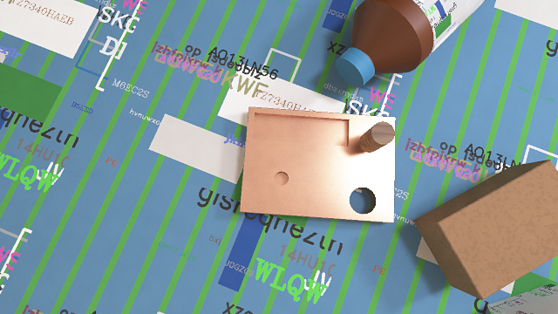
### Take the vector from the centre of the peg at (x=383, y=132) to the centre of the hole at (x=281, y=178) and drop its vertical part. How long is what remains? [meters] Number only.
0.080

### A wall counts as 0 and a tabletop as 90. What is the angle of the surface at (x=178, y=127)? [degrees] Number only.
90

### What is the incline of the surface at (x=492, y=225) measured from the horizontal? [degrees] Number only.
0

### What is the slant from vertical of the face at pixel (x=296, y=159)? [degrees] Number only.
90

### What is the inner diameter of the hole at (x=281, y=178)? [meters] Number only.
0.012

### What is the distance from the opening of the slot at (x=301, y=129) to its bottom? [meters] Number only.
0.006

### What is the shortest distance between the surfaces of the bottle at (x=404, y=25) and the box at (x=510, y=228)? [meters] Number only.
0.111

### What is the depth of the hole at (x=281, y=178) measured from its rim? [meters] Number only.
0.009

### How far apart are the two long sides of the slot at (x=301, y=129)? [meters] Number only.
0.024

